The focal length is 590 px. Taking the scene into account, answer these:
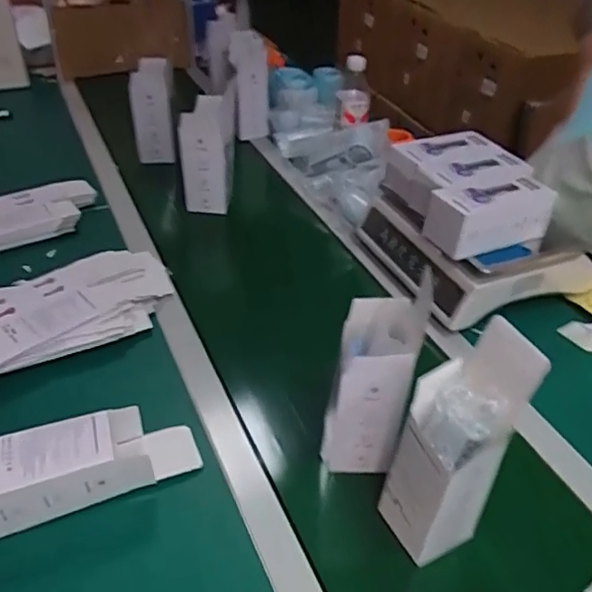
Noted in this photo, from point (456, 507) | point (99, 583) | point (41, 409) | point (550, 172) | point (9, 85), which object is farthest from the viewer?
point (9, 85)

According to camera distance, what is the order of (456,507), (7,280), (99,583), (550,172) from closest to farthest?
(456,507) < (99,583) < (7,280) < (550,172)

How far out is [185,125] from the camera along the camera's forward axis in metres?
0.98

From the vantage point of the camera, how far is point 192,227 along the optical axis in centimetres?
129.3

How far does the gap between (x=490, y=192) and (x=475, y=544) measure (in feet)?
1.46

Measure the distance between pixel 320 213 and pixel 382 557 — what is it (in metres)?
0.63

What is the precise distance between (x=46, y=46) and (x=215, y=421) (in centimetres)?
114.8

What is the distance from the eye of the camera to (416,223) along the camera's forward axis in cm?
88.8

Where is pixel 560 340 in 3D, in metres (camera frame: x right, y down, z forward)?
(0.383, 0.064, 0.857)

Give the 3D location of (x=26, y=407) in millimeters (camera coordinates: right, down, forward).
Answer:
(-338, 139, 742)

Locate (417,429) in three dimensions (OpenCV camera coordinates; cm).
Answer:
(11.1, 12.2, 54.1)

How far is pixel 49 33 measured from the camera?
156.7 cm

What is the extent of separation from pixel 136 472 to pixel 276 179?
784mm

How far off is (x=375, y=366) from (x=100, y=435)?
0.977ft

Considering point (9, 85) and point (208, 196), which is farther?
point (9, 85)

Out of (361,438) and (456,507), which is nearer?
(456,507)

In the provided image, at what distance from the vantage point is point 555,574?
2.092 feet

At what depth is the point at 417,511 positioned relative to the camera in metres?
0.56

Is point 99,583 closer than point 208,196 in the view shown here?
Yes

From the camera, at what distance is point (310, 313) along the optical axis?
119.0 centimetres

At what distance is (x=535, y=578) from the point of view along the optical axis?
0.65m

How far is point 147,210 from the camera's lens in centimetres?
129.3

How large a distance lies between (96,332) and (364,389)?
39.4cm
